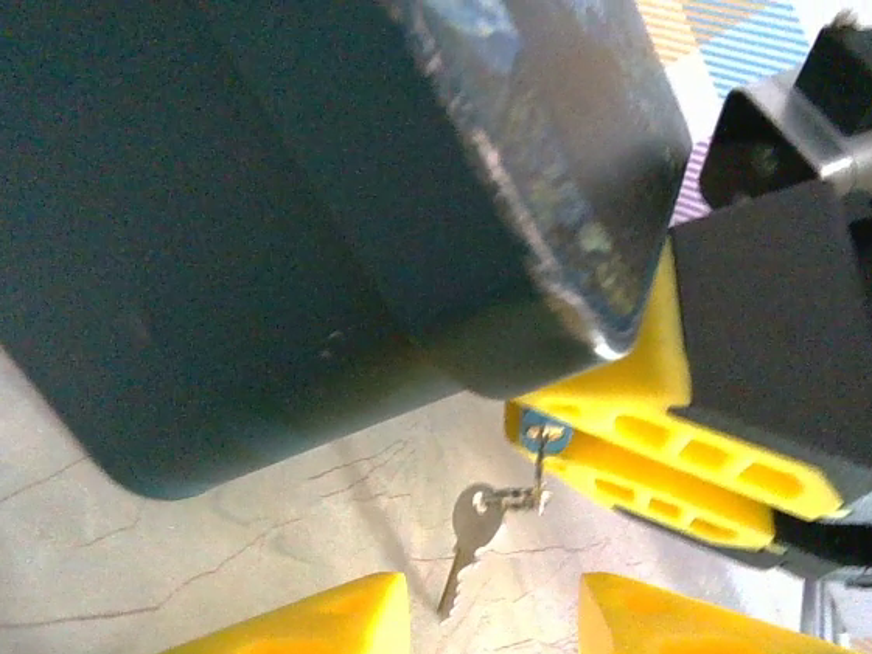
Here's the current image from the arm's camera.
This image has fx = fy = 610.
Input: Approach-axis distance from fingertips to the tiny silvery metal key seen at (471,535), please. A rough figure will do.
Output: I'd say 2 in.
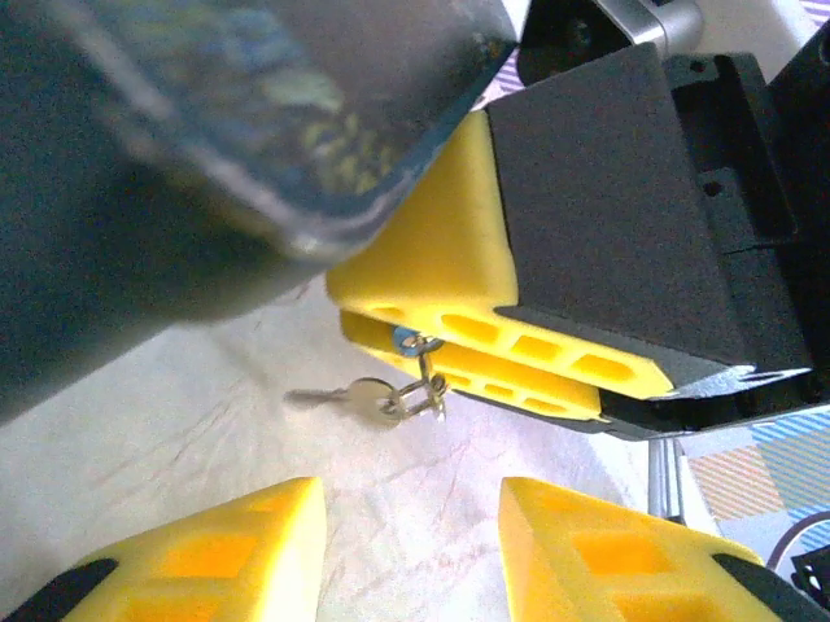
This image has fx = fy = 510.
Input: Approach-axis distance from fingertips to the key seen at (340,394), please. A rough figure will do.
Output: I'd say 2 in.
